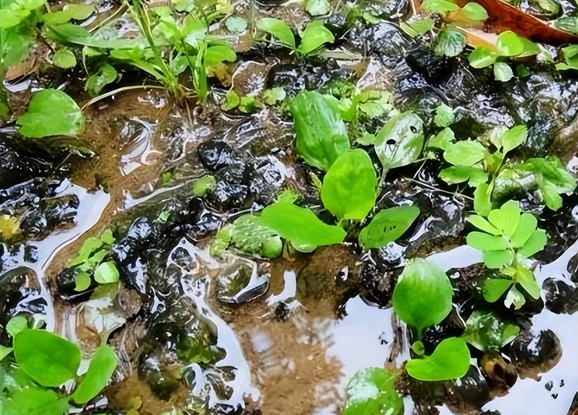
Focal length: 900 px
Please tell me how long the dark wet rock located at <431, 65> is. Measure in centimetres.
3.4

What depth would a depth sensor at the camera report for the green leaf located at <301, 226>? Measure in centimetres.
51.6

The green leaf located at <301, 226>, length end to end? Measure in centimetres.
4.9

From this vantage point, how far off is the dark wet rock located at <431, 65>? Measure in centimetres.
62.1

